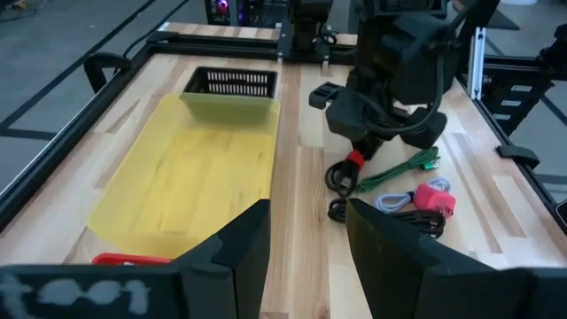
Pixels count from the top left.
Operator: When adding a border on one side to centre the yellow bin located at column 191, row 176, which side gets the border, left or right?
Robot: Left
Operator: If you stood beside the camera facing the same way as the lens, which side is the red basket located at column 101, row 258 on, left or right?
Robot: Left
